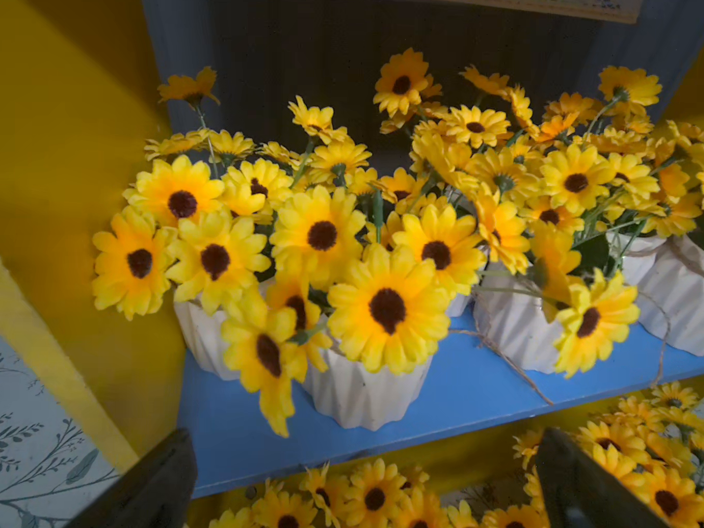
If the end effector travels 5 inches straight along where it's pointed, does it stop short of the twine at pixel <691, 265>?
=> yes
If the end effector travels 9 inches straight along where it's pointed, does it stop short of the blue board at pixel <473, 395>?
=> no
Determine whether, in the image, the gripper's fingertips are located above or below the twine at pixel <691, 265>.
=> Below
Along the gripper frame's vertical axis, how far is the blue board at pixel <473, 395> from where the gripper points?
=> Down by 4.7 inches
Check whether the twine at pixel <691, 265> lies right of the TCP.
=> yes
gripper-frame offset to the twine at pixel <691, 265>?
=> Right by 10.5 inches / down by 2.1 inches / forward by 7.3 inches
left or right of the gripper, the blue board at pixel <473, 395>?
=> Right!
